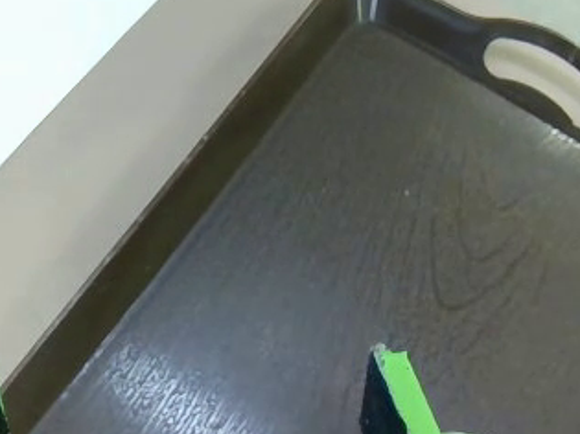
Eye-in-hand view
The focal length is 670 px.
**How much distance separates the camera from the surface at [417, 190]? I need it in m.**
0.364

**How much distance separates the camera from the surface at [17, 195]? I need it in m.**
0.366

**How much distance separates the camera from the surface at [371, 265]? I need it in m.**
0.348

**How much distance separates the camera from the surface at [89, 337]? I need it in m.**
0.324

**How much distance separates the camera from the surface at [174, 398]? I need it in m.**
0.322

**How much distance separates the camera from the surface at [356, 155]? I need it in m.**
0.371

